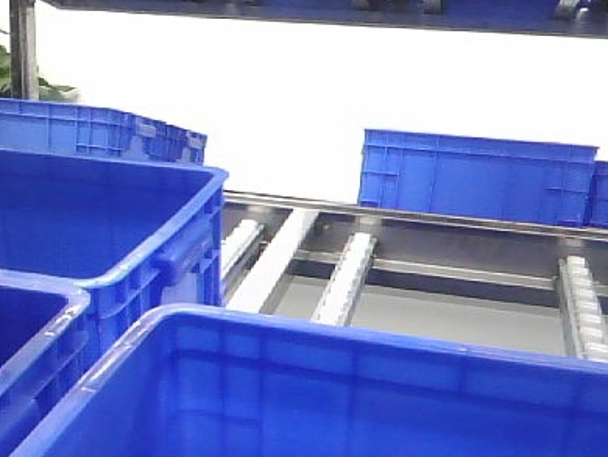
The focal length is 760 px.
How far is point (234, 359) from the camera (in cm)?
50.0
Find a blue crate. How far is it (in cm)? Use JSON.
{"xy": [505, 180], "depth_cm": 114.7}
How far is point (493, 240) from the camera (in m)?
0.95
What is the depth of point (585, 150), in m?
1.11
